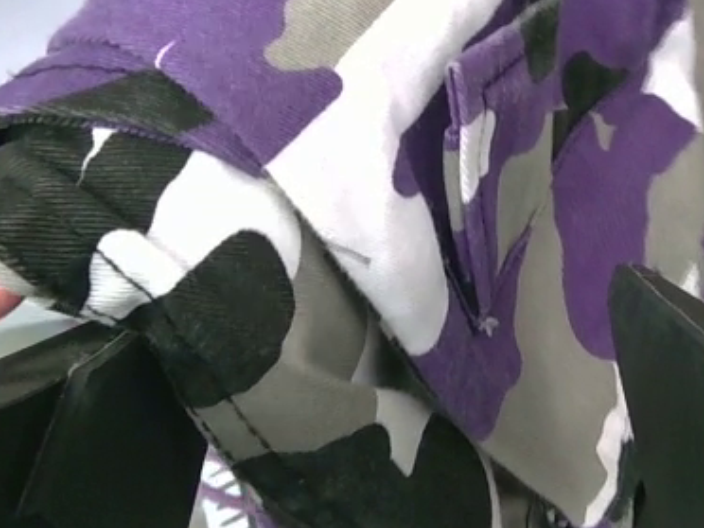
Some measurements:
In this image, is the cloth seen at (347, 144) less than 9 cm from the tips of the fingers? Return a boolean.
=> true
